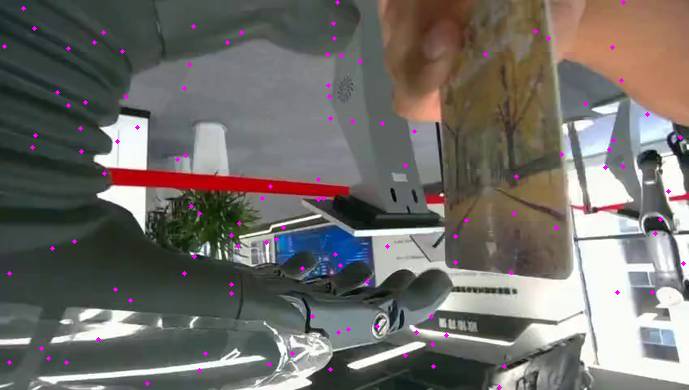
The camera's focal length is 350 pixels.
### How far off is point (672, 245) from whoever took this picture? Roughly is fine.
Close to 139 cm.

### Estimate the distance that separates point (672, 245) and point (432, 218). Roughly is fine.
It's about 103 cm.

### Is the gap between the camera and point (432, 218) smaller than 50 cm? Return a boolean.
False

